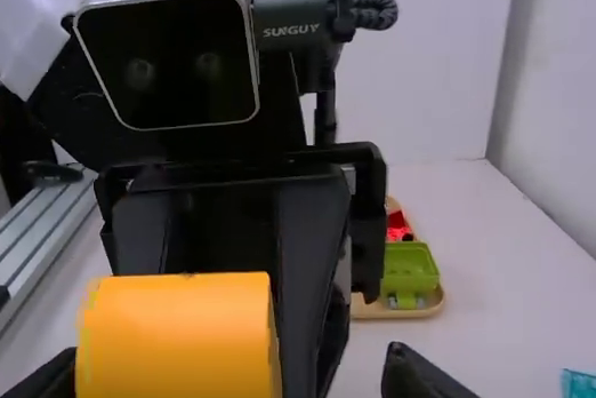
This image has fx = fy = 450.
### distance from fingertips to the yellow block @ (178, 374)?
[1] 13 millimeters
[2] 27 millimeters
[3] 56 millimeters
2

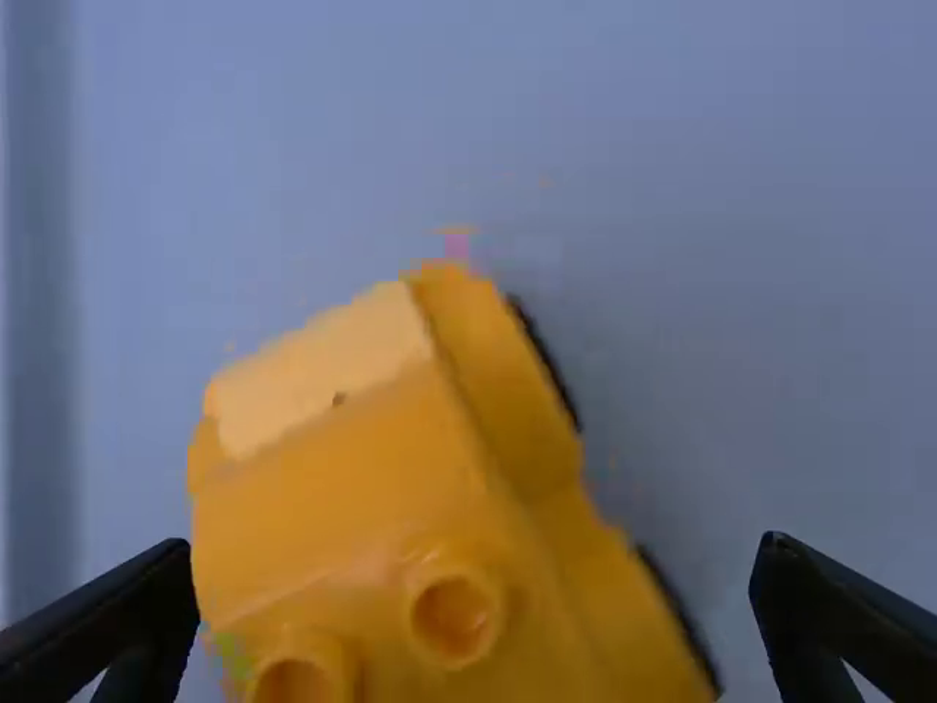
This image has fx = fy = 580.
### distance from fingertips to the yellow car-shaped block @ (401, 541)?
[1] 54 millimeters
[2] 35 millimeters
2

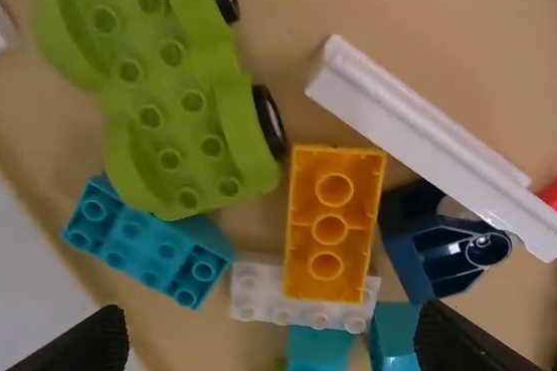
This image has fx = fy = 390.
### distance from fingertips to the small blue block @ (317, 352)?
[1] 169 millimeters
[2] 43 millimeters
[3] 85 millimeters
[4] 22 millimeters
3

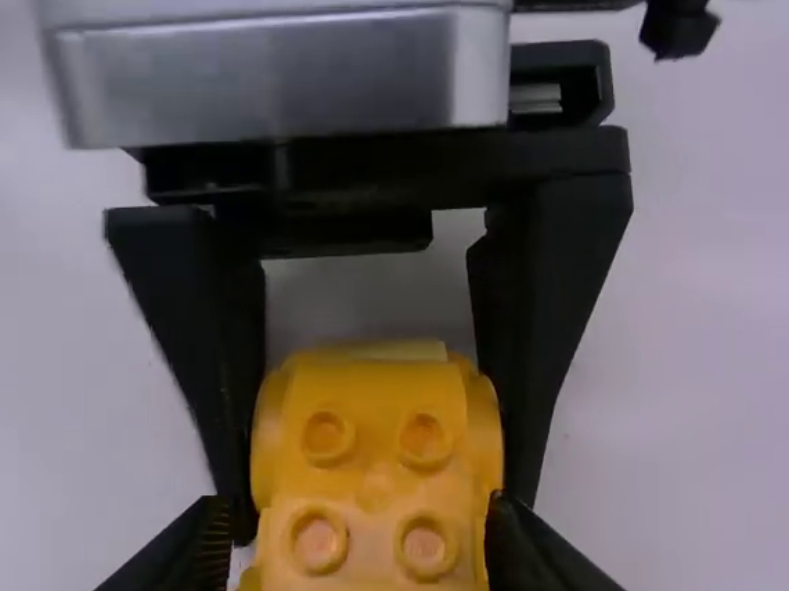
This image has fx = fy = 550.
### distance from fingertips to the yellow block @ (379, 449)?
16 millimeters

